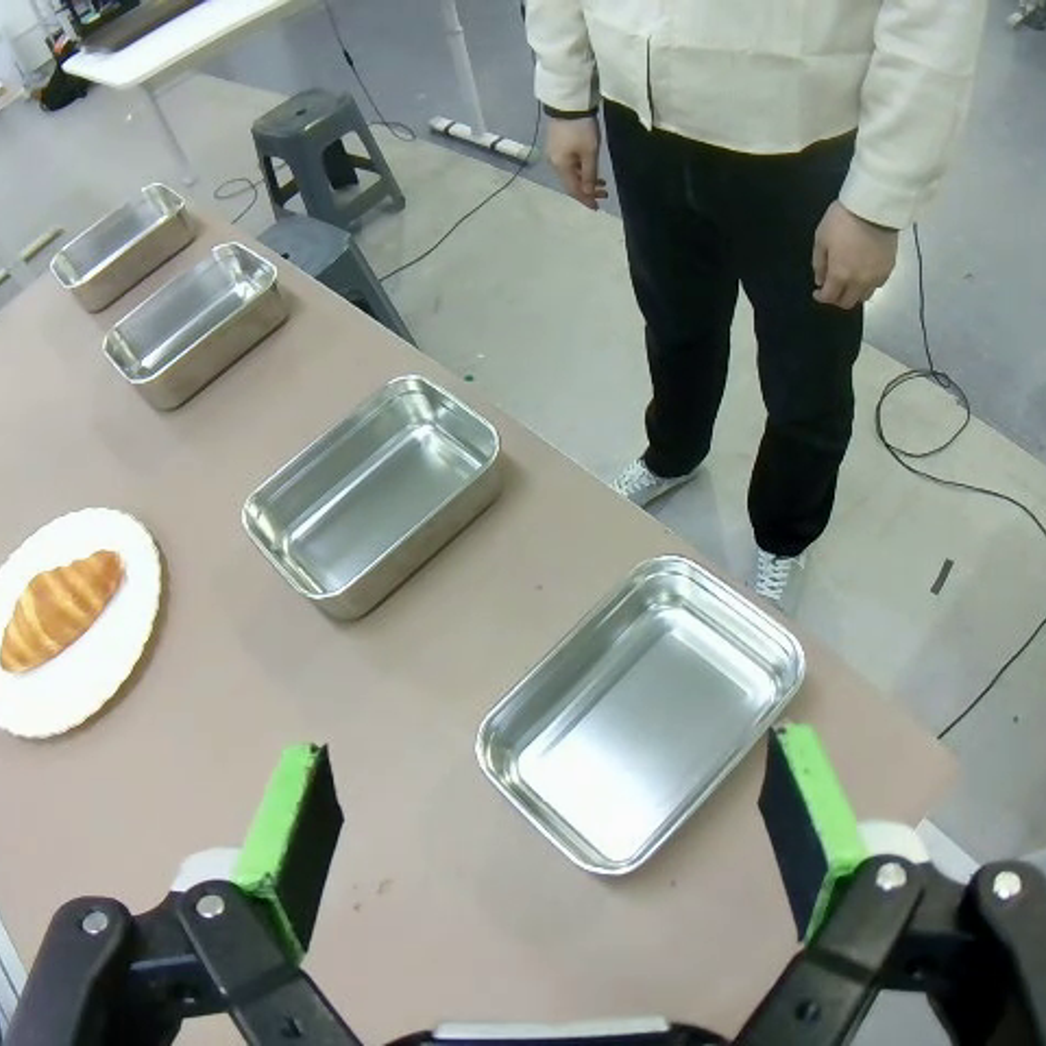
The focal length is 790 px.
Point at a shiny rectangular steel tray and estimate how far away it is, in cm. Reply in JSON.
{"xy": [650, 702], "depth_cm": 50.2}
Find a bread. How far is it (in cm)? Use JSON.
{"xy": [64, 600], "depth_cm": 59.6}
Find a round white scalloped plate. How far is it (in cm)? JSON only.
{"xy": [40, 702], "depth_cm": 57.3}
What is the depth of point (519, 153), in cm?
238.9
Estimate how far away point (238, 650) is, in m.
0.579
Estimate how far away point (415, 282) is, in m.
2.180
